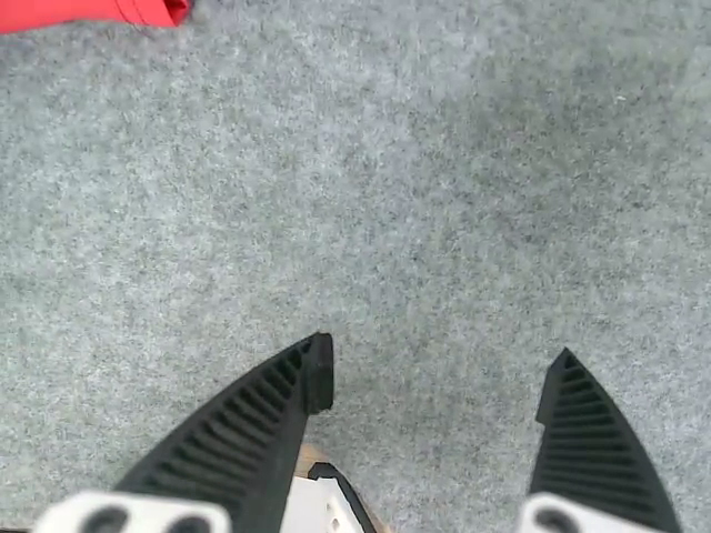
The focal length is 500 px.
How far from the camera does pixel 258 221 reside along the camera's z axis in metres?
0.239

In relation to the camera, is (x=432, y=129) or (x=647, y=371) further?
(x=647, y=371)

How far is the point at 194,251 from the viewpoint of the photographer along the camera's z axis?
0.791 feet

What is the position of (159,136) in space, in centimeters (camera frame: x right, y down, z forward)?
(-9.4, -6.0, 22.9)

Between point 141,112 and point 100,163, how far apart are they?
0.100 feet

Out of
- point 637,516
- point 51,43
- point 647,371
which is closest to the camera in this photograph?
point 637,516

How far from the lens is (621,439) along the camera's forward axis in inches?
3.54

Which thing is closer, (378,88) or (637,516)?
(637,516)

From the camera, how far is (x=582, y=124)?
236 millimetres

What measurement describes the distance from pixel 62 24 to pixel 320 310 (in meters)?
0.171

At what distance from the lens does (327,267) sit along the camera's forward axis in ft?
0.805

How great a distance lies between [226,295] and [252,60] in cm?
11.0

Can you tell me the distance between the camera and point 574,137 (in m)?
0.237

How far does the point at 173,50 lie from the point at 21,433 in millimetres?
205

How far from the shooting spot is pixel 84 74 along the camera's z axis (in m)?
0.222

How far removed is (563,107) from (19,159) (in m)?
0.252

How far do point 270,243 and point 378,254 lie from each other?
2.07 inches

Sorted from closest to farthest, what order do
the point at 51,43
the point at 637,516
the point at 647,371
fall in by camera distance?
the point at 637,516 → the point at 51,43 → the point at 647,371

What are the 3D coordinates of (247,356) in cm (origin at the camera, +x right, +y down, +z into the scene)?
(-6.0, 4.5, 25.3)

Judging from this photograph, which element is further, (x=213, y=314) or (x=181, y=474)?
(x=213, y=314)

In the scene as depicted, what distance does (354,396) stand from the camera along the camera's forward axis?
0.855 feet

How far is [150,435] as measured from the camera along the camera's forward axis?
260mm

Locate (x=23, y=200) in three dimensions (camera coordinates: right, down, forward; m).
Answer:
(-0.159, -0.031, 0.233)
